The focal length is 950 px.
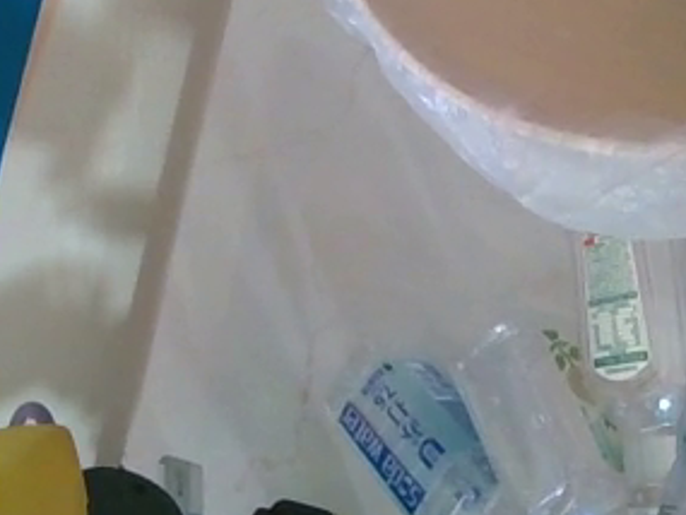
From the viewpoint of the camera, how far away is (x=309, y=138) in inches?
27.73

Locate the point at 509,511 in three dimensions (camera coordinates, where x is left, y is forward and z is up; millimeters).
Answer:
(-83, 479, -124)

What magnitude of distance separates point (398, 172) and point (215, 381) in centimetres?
22.8

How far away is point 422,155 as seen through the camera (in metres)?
0.616

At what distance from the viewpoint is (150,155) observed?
86.8cm

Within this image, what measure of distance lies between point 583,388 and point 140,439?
45.0cm

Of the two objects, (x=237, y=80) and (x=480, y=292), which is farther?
(x=237, y=80)

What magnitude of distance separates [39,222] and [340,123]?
0.943ft

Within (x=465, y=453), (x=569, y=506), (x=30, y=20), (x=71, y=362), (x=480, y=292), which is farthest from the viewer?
(x=71, y=362)

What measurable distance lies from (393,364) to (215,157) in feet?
1.038

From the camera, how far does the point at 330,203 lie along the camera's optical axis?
67.7 cm

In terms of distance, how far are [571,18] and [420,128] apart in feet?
1.043

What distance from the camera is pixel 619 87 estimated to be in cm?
30.4

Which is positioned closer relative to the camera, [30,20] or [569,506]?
[569,506]

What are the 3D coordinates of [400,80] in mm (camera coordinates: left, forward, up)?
(-13, 214, 41)

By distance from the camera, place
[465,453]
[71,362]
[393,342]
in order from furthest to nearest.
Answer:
[71,362] > [393,342] > [465,453]

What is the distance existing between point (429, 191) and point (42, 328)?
0.391 metres

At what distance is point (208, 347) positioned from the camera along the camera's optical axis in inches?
29.83

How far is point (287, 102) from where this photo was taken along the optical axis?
0.732m

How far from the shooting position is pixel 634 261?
0.424m

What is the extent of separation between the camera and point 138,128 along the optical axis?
2.809 feet

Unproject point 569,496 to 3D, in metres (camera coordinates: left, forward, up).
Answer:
(-0.104, 0.442, -0.109)

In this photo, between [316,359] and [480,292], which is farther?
[316,359]
